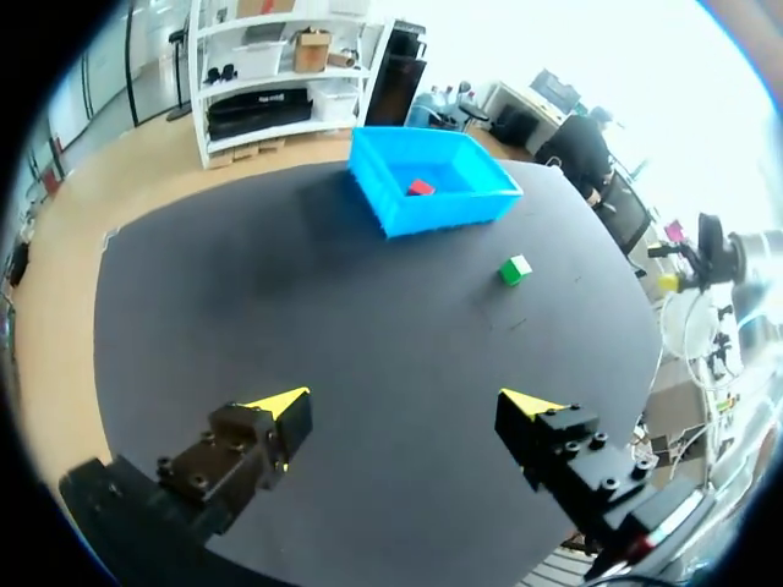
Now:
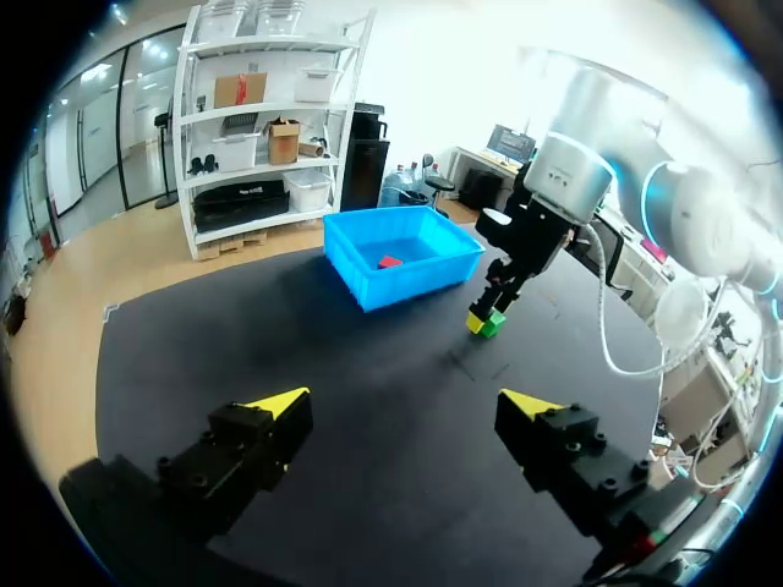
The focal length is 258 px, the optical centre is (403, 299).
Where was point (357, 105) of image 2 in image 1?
[397, 23]
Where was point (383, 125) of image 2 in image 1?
[422, 45]
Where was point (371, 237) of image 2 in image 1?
[402, 158]
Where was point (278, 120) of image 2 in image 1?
[307, 29]
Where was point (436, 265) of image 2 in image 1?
[469, 201]
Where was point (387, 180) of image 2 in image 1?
[418, 99]
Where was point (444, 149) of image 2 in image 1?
[485, 82]
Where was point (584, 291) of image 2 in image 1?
[604, 257]
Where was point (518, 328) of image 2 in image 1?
[540, 283]
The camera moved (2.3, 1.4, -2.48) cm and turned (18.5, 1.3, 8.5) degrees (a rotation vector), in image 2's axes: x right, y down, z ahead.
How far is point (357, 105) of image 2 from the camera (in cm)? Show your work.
In image 1: (397, 23)
Lens distortion: too large to triangulate
Estimated depth ≈ 152.2 cm
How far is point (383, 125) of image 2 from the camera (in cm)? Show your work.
In image 1: (422, 45)
Lens distortion: too large to triangulate
Estimated depth ≈ 169.5 cm
